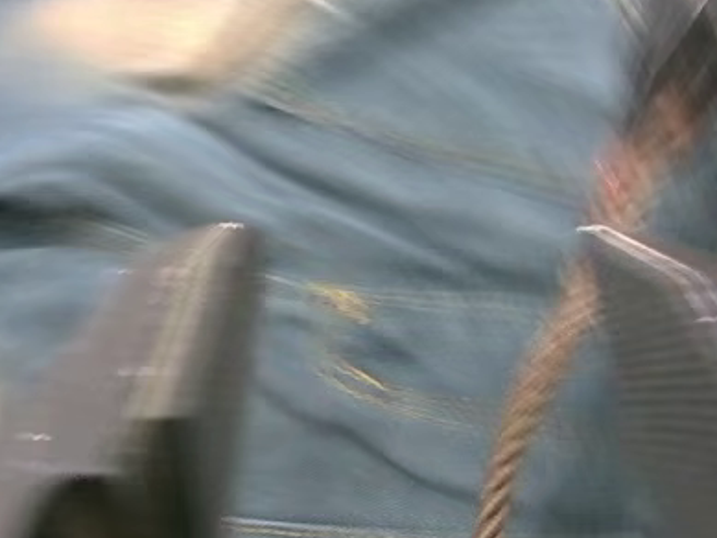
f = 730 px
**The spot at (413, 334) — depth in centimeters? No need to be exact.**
25

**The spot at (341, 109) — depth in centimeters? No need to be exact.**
31

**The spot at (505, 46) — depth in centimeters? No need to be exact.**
31

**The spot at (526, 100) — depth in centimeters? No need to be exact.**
29

